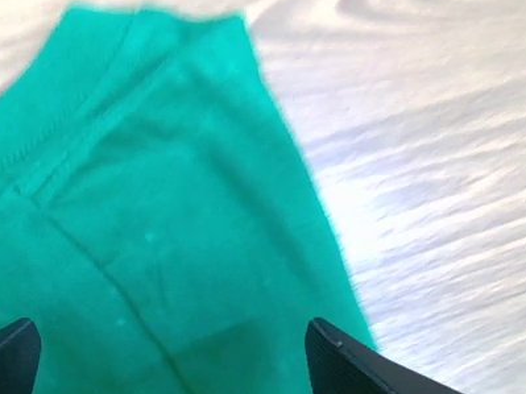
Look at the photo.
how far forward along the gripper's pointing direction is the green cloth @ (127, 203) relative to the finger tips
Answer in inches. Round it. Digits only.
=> 2
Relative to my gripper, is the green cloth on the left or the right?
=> left
